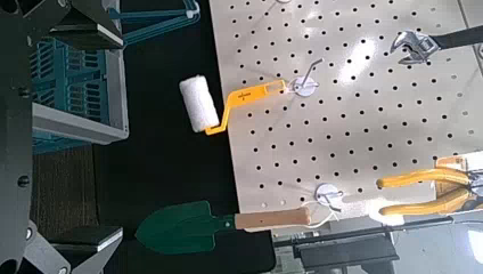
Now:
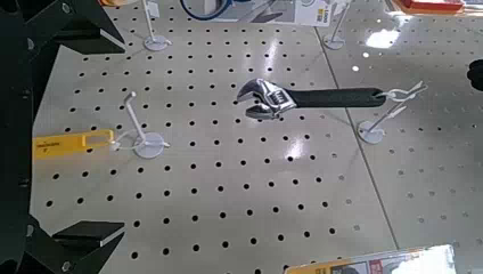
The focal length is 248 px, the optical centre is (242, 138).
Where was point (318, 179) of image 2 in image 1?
[438, 98]
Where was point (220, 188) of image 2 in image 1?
[361, 112]
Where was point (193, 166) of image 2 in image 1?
[339, 98]
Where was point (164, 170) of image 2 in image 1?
[319, 103]
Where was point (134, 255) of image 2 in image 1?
[313, 158]
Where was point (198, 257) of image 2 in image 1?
[354, 157]
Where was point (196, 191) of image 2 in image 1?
[344, 115]
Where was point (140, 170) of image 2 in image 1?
[302, 105]
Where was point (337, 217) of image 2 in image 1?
[455, 125]
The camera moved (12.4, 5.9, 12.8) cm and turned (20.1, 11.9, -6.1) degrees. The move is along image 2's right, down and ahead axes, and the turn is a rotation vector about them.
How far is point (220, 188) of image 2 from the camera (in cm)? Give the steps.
In image 1: (361, 112)
Lens distortion: small
Without the rotation = (361, 112) rotated by (-20.1, -11.9, 6.1) degrees = (302, 209)
Shift in x = 302 - 220 = 82 px
Pixels from centre = 302 - 242 = 60 px
Depth = (focal length · move right - pixels from centre · move ahead) / shift = (248 · 12.4 - 60 · 12.8) / 82 = (3075.2 - 768) / 82 = 2307.2 / 82 = 28.1 cm
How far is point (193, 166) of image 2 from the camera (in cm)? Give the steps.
In image 1: (339, 98)
Lens distortion: small
Without the rotation = (339, 98) rotated by (-20.1, -11.9, 6.1) degrees = (283, 193)
Shift in x = 283 - 193 = 90 px
Pixels from centre = 283 - 242 = 41 px
Depth = (focal length · move right - pixels from centre · move ahead) / shift = (248 · 12.4 - 41 · 12.8) / 90 = (3075.2 - 524.8) / 90 = 2550.4 / 90 = 28.3 cm
